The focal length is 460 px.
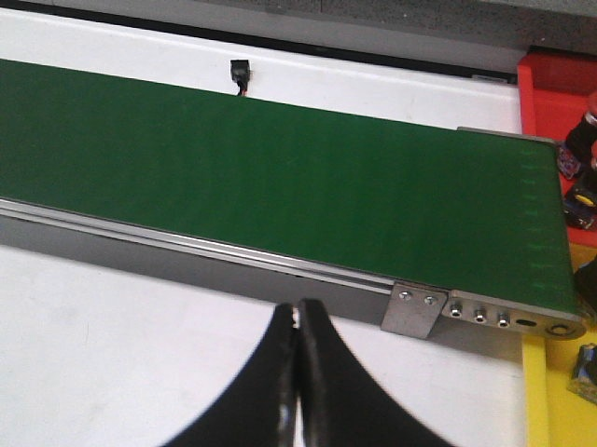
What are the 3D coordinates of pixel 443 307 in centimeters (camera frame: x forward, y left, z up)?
(29.4, -9.4, -6.1)

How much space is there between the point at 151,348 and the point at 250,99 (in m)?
0.216

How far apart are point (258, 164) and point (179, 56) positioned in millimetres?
277

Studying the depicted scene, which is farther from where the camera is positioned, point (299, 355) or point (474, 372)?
point (474, 372)

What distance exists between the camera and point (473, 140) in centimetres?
36.6

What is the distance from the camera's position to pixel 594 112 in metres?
0.381

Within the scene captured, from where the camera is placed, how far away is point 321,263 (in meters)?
0.298

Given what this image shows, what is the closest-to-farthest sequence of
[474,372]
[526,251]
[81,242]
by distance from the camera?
[526,251] → [474,372] → [81,242]

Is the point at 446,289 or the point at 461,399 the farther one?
the point at 461,399

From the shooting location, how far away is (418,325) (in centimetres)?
32.0

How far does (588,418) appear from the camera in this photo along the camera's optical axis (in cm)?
30.1

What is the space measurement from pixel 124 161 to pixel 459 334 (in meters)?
0.282

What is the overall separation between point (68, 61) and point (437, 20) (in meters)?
0.422

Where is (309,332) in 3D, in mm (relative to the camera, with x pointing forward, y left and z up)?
(95, -3, -25)

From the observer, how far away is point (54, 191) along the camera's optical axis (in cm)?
33.5

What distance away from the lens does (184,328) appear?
1.130 feet

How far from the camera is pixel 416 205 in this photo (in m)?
0.327

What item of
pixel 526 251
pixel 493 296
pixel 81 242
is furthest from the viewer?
pixel 81 242

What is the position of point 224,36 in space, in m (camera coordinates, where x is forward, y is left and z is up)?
(0.575, 0.089, 0.219)

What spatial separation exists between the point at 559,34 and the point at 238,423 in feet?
1.676

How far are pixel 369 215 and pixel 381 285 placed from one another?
0.170ft

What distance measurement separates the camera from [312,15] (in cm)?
51.3

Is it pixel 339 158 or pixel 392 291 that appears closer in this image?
pixel 392 291
